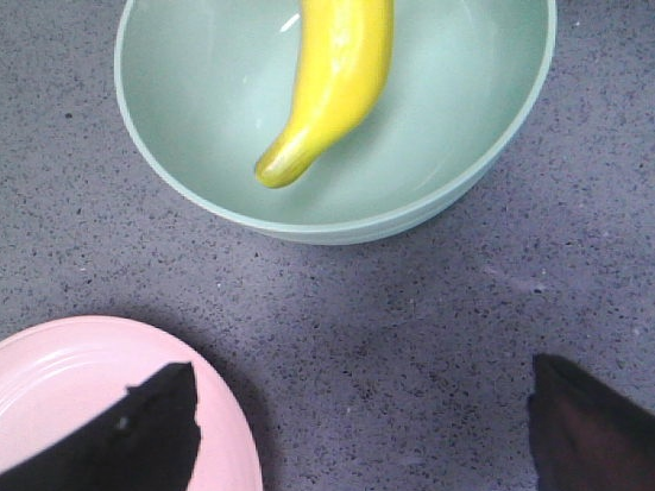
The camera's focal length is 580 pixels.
### What about the banana, within 10 inches of the jaw tips? Return a boolean.
True

### how much to nudge the hand left or right for the pink plate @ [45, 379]
(in inches)
left: 6.4

### The green bowl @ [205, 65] is the target. How far do I shift sideways and vertically to align, in inches?
left: 3.1 and up: 2.3

### How far must you still advance to be level with the green bowl, in inches? Number only.
9.1

### Give the depth of the pink plate relative to the camera. (in inches) Number only.
12.3

